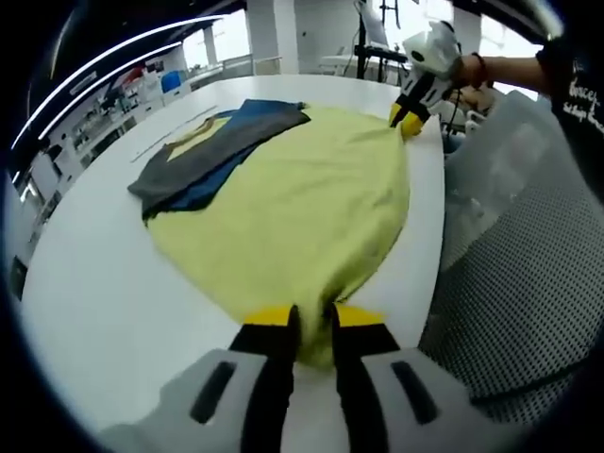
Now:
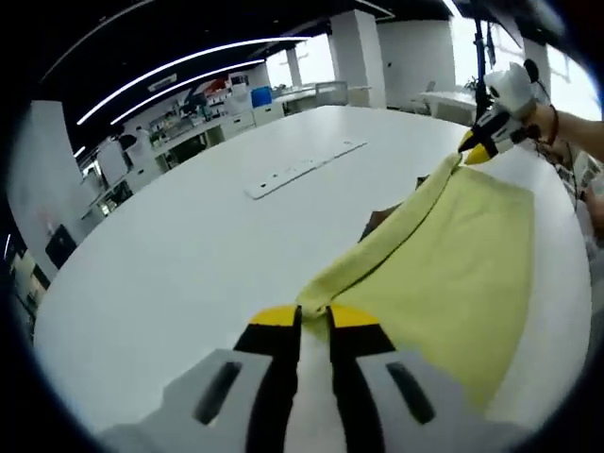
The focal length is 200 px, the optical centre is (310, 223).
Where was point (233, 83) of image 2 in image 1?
[149, 71]
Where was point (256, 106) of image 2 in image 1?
[166, 91]
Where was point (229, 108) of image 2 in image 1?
[142, 97]
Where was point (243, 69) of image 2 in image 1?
[159, 54]
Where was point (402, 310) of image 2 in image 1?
[162, 187]
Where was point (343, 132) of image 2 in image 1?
[207, 101]
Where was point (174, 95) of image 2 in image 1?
[94, 94]
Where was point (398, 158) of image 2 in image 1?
[230, 109]
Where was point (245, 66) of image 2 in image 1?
[162, 51]
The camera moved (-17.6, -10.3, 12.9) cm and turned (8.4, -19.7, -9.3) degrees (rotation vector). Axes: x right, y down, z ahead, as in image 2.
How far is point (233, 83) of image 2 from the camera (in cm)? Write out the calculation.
Match in image 1: (149, 71)
Lens distortion: too large to triangulate
Estimated depth ≈ 378.3 cm
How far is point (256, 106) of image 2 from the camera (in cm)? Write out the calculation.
Match in image 1: (166, 91)
Lens distortion: too large to triangulate
Estimated depth ≈ 212.2 cm
